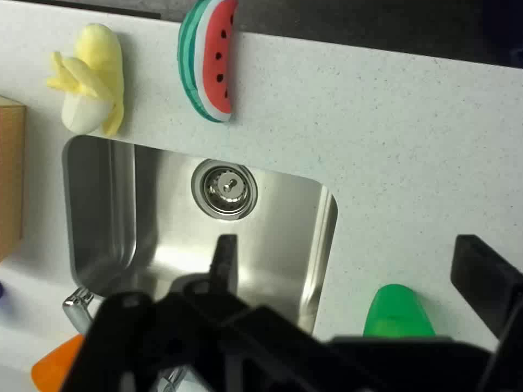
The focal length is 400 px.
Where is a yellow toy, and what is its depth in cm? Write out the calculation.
Position in the image: (89, 77)
Opposite edges: (85, 27), (85, 133)
Size in pixels = 133 − 27 = 106 px
True size ≈ 11.4 cm
Distance from the camera = focal length × true size / size in pixels = 400 × 11.4 / 106 = 43.0 cm
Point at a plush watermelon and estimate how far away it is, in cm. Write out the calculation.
Position in the image: (207, 25)
Opposite edges: (178, 58), (227, 61)
Size in pixels = √((227 − 178)² + (61 − 58)²) = 49 px
True size ≈ 5.0 cm
Distance from the camera = focal length × true size / size in pixels = 400 × 5.0 / 49 = 40.8 cm
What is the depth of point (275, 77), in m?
0.437
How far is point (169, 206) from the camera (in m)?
0.705
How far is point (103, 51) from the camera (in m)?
0.433
